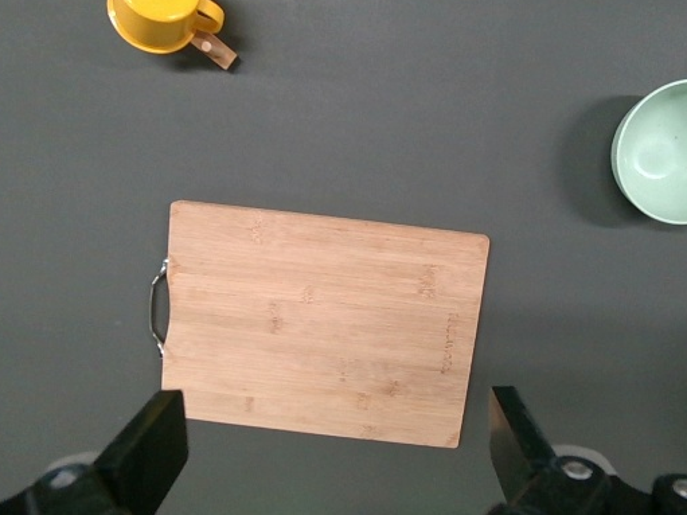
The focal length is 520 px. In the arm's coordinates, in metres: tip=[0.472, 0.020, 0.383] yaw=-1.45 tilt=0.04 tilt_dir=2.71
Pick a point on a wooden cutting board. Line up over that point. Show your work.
Wooden cutting board: pixel (321, 320)
Where the gripper would land: (371, 239)
Error right in the image ≈ -0.054 m
Error up in the image ≈ -0.085 m
Image right, in the arm's axes = (cos(yaw), sin(yaw)) = (cos(-1.45), sin(-1.45)) = (0.121, -0.993)
Image up, in the arm's axes = (-sin(yaw), cos(yaw)) = (0.993, 0.121)
Move = error right * image right + error up * image up = -0.054 * (0.121, -0.993) + (-0.085) * (0.993, 0.121) = (-0.091, 0.043) m
Goal = tip + move = (0.472, 0.020) + (-0.091, 0.043) = (0.381, 0.063) m
Length of the move = sqrt((-0.091)^2 + 0.043^2) = 0.101 m
Lined up already (within 0.02 m)? 0.101 >= 0.02, so no
